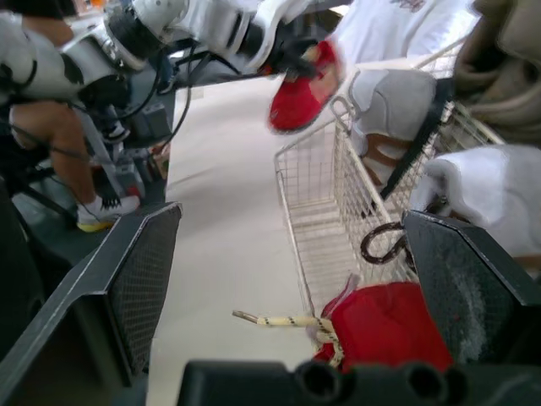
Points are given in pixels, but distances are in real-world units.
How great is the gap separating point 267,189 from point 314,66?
0.165 metres

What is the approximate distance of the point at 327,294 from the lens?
32.5 cm

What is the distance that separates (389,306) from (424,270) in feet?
0.192

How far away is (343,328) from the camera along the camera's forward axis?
0.461ft

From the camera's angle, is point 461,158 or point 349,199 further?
point 349,199

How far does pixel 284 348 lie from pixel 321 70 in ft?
1.042

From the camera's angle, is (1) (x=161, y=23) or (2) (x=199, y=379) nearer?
(2) (x=199, y=379)

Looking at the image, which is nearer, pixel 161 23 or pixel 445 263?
pixel 445 263

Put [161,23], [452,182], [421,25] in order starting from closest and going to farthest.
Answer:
[452,182] < [161,23] < [421,25]

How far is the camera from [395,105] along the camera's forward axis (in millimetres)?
233

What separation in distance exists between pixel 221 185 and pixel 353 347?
36.1 cm

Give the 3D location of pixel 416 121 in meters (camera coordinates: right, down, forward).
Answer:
(0.106, -0.059, 0.240)

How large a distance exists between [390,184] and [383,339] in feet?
0.588

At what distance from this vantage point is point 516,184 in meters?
0.155

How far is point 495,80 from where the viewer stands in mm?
195

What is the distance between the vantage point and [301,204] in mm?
420

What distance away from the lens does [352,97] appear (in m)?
0.244

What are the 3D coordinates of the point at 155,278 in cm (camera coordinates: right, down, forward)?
(-2.8, 1.8, 7.9)

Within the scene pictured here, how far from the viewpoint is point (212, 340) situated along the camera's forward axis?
310 mm

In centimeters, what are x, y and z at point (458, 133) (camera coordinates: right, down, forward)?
(13.1, -4.8, 22.9)

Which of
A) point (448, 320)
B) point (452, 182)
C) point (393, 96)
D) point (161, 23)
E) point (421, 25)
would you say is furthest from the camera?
point (421, 25)

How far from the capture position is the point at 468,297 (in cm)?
7.2

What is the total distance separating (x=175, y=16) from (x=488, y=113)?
0.307 metres
